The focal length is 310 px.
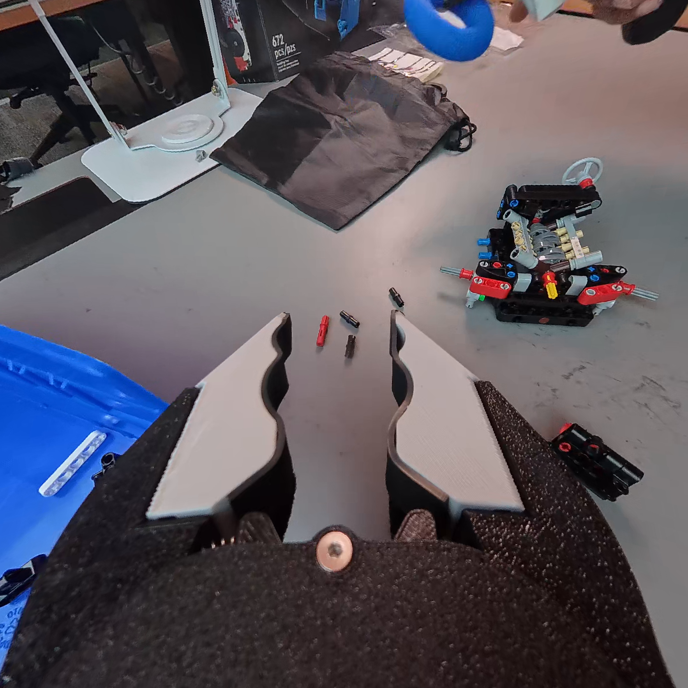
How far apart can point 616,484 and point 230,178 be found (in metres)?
0.396

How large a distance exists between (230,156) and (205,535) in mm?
389

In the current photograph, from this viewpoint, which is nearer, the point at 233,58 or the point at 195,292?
the point at 195,292

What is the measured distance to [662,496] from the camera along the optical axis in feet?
0.490

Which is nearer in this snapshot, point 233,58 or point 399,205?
point 399,205

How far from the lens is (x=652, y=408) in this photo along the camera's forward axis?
6.75 inches

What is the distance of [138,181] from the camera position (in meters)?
0.344

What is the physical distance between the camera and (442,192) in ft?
0.957

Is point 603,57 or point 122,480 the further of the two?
point 603,57

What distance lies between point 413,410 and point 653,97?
0.500 meters

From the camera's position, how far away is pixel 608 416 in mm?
172

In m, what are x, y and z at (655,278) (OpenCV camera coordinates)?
(0.219, -0.046, 0.218)

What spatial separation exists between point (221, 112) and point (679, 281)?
50.0 centimetres

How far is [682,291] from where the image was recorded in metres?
0.210

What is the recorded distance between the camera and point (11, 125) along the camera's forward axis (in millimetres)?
2243

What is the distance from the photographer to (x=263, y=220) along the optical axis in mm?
295

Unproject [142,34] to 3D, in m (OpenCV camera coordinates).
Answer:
(-0.800, -1.227, 1.287)

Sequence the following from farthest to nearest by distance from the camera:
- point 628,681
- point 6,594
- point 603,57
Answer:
point 603,57
point 6,594
point 628,681

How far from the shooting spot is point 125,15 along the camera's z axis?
117.0 centimetres

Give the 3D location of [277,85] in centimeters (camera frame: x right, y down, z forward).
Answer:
(-9.5, -36.4, 45.3)

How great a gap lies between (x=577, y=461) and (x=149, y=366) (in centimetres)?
26.3

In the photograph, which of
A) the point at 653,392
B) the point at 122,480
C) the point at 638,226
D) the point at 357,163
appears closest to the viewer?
the point at 122,480

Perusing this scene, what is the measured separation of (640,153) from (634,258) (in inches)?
5.79
